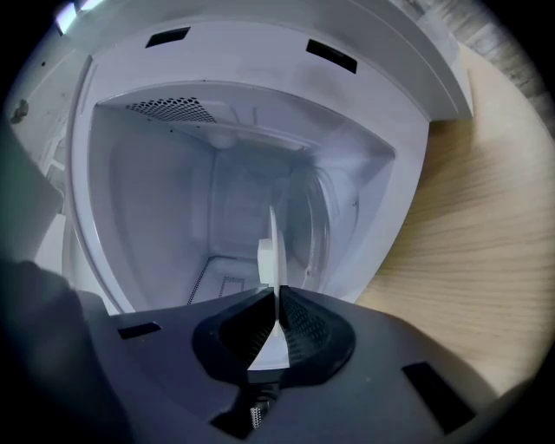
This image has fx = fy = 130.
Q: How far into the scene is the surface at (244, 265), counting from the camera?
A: 13.1 in
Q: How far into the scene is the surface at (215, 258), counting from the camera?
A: 12.6 in
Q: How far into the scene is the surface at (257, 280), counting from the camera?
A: 12.2 in
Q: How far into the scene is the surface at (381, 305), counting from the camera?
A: 3.3 in
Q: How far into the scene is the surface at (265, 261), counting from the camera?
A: 4.6 in
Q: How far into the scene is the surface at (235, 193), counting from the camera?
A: 11.4 in
